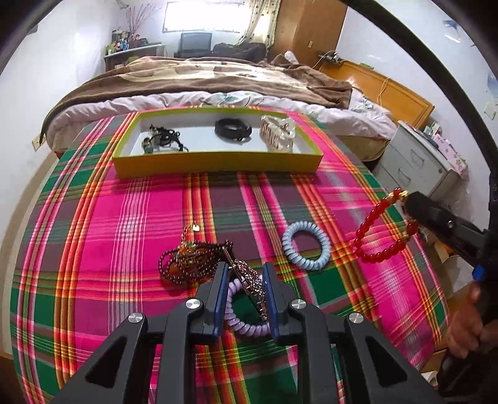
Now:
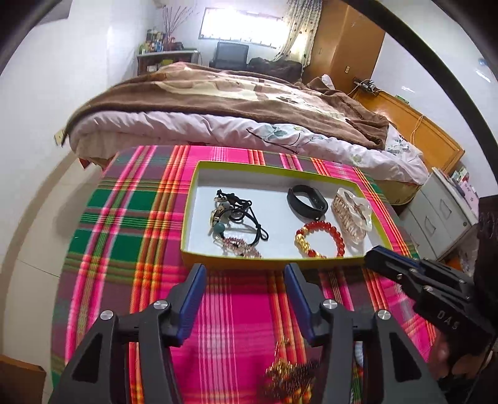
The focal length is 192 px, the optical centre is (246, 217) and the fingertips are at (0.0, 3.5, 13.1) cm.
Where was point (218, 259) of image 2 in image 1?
[140, 159]
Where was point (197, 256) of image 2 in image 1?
[123, 158]
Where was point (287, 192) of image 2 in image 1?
[215, 124]
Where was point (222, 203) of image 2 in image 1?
[153, 133]
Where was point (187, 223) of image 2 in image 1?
[123, 144]
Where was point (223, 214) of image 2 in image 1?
[153, 139]
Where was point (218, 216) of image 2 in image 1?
[149, 141]
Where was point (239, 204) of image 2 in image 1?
[168, 135]
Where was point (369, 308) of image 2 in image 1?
[301, 207]
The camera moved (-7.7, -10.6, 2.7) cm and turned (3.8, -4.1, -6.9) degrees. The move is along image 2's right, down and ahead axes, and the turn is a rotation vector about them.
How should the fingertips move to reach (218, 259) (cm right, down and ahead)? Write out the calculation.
Match in image 1: (140, 159)
Lens distortion: too large to triangulate
Depth: about 17.4 cm
Right of the camera: about -2.7 cm
Down from the camera: about 4.0 cm
From the fingertips = (right, down, depth) - fingertips = (-2.7, 4.0, 17.4) - (0.0, 3.5, 13.1) = (-2.7, 0.5, 4.3) cm
Would the fingertips close on that exact spot? no
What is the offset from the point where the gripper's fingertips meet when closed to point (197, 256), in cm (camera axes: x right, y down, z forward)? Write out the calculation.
Match in image 1: (123, 158)
Lens distortion: too large to triangulate
Depth: about 16.9 cm
Right of the camera: about -4.6 cm
Down from the camera: about 3.6 cm
From the fingertips = (right, down, depth) - fingertips = (-4.6, 3.6, 16.9) - (0.0, 3.5, 13.1) = (-4.6, 0.1, 3.8) cm
Would the fingertips close on that exact spot? no
